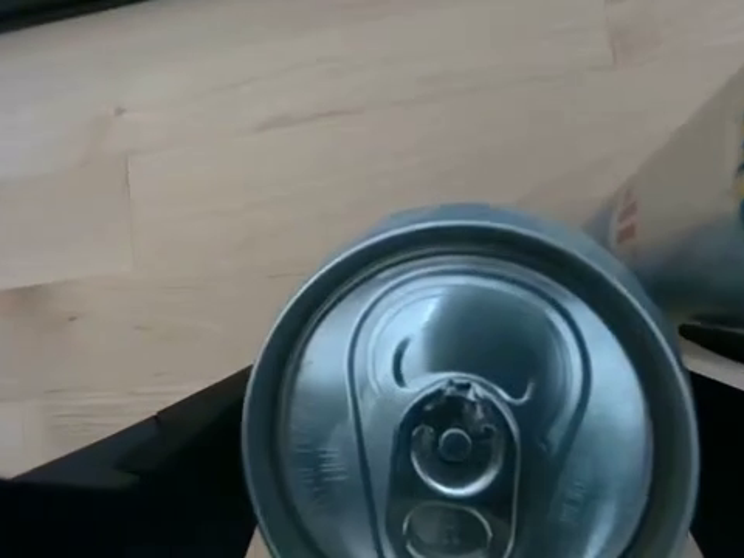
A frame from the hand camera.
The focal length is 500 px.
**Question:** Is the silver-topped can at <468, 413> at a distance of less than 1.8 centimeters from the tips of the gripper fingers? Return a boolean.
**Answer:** false

